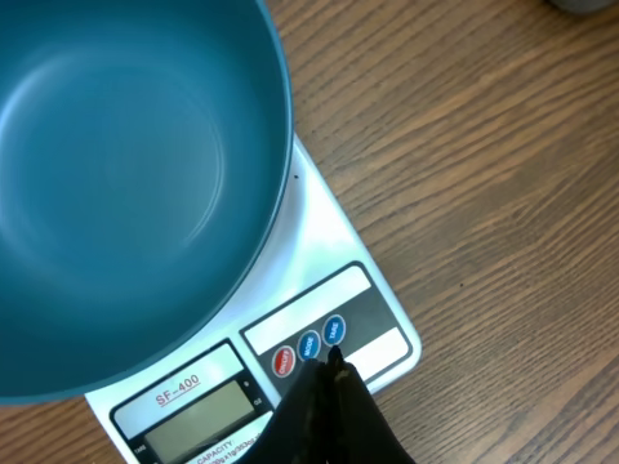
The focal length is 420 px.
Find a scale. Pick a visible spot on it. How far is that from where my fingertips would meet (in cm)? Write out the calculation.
Where the fingertips would meet: pixel (330, 381), depth ~ 9.5 cm
Scale: pixel (185, 413), depth ~ 20.1 cm
Ahead = object depth - fingertip depth = 20.1 - 9.5 = 10.6 cm
Right of the fingertips ~ -7.1 cm
Down from the fingertips ~ 5.3 cm
Total distance = sqrt(ahead**2 + right**2 + down**2) = sqrt(10.6**2 + (-7.1)**2 + 5.3**2) = 13.8 cm
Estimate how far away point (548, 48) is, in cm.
23.6
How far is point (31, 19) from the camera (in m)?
0.172
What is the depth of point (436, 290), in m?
0.226
